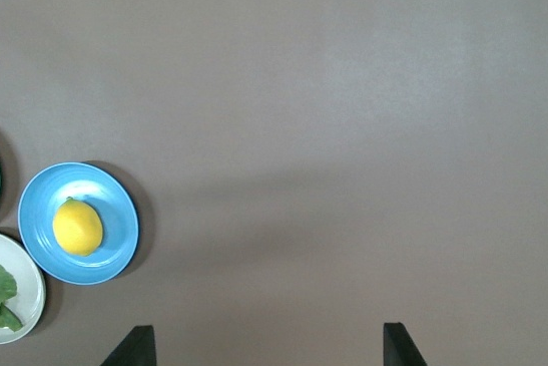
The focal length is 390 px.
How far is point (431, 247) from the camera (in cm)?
59.0
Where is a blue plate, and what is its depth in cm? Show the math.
Position in the image: (83, 181)
Edges: (33, 178), (123, 268)
Apparent size = √((123 - 33)² + (268 - 178)²) = 127 px
True size ≈ 19.8 cm
Distance = focal length · true size / apparent size = 390 · 19.8 / 127 = 60.8 cm
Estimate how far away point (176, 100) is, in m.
0.59
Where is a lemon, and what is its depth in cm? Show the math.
Position in the image: (76, 221)
Edges: (58, 208), (97, 247)
Apparent size = √((97 - 58)² + (247 - 208)²) = 55 px
True size ≈ 7.9 cm
Distance = focal length · true size / apparent size = 390 · 7.9 / 55 = 56.0 cm
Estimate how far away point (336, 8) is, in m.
0.55
